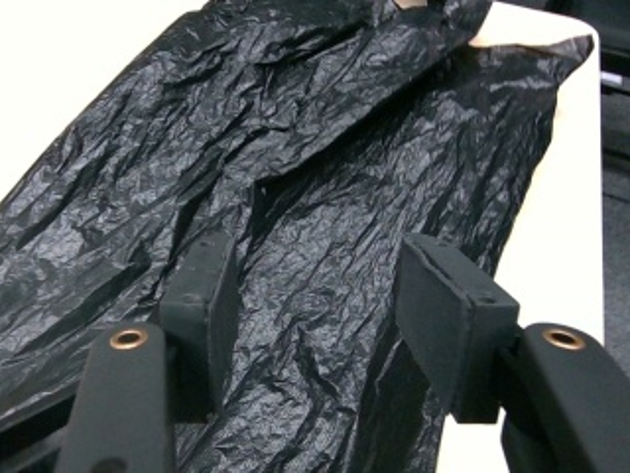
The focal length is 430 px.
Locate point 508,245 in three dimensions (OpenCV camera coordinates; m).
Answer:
(0.100, 0.005, 0.230)

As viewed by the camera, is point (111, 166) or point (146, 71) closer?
point (111, 166)

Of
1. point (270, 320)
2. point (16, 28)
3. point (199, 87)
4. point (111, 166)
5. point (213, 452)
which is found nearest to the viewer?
point (213, 452)

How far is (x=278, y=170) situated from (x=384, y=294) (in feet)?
0.28

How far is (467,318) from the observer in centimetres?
7.4

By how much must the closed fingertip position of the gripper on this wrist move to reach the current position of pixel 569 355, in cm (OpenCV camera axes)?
(3.8, 1.1, -4.7)

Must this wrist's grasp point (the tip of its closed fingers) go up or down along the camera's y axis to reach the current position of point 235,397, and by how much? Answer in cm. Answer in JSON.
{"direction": "down", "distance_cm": 5.7}

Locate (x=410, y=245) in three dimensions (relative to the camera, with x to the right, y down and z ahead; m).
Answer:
(0.021, 0.002, 0.097)

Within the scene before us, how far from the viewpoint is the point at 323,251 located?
0.21m

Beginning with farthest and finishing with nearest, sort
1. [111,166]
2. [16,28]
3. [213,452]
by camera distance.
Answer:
1. [16,28]
2. [111,166]
3. [213,452]

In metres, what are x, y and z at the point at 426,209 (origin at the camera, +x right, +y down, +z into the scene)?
(0.059, -0.014, 0.233)

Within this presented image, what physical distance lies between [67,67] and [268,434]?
0.28m

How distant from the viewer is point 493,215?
0.24 meters

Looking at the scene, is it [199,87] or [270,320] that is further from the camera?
[199,87]

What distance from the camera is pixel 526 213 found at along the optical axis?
24.4 cm

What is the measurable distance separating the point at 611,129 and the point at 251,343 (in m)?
1.55

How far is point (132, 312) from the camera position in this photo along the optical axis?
181 mm

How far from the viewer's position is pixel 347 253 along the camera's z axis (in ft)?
0.69

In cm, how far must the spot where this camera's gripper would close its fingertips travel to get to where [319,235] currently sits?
10.4

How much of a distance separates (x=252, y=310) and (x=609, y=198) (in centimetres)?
138.6

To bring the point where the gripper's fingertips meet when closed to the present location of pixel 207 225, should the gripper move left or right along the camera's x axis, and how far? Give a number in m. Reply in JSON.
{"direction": "left", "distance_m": 0.053}

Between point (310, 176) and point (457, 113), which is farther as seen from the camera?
point (457, 113)

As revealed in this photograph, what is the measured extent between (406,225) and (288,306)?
7.7 cm

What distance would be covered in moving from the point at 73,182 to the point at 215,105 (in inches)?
3.61

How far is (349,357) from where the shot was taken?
7.15 inches

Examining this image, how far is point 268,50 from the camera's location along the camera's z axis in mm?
276

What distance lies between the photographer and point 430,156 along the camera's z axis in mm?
256
